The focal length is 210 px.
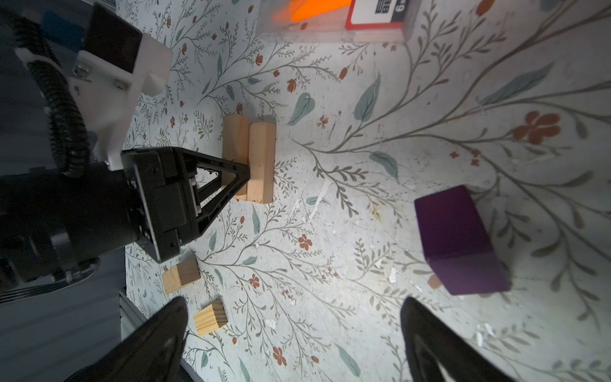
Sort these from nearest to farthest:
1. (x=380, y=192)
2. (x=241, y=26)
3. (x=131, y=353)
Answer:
(x=131, y=353)
(x=380, y=192)
(x=241, y=26)

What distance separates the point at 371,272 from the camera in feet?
0.53

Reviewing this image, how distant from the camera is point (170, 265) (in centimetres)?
38.1

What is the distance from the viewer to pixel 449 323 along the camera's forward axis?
0.436ft

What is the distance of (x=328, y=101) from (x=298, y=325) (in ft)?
0.64

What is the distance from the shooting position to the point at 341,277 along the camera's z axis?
0.18 metres

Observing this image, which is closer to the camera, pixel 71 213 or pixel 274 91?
pixel 71 213

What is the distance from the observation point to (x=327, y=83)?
17.8cm

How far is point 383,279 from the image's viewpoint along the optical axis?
156mm

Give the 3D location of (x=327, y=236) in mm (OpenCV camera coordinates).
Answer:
(28, 40, 183)

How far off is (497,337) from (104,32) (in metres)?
0.28

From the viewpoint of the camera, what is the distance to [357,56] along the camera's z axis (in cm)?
16.2

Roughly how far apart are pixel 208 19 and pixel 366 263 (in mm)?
329

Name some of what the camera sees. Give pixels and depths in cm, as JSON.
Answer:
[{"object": "purple block", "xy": [457, 238], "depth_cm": 10.9}]

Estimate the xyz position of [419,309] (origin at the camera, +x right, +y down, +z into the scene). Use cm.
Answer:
(4.9, 4.5, 8.3)

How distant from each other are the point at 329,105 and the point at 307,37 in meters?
0.06

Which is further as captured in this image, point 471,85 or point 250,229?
point 250,229

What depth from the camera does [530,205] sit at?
11.0 centimetres
